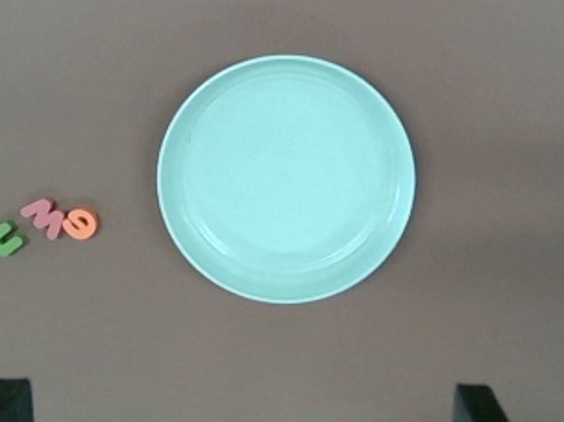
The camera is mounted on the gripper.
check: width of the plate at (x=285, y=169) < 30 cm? Yes
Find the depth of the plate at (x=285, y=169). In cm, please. 56.9 cm
